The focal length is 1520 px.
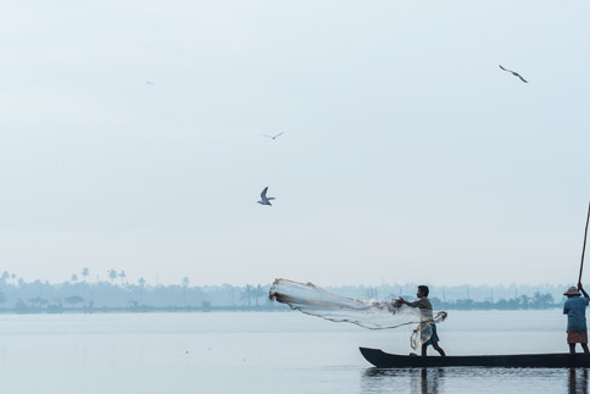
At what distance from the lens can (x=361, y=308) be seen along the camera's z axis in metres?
46.7

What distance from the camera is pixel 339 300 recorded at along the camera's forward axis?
1811 inches

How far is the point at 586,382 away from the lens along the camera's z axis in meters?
39.9

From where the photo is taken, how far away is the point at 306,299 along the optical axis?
4611cm

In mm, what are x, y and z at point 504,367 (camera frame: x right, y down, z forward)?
(6036, 4913, 43971)

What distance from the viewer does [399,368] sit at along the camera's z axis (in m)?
47.8

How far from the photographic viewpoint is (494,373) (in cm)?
4419

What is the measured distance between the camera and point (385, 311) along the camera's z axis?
47.1m

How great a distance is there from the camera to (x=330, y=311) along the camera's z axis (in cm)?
4748

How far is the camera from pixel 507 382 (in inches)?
1591
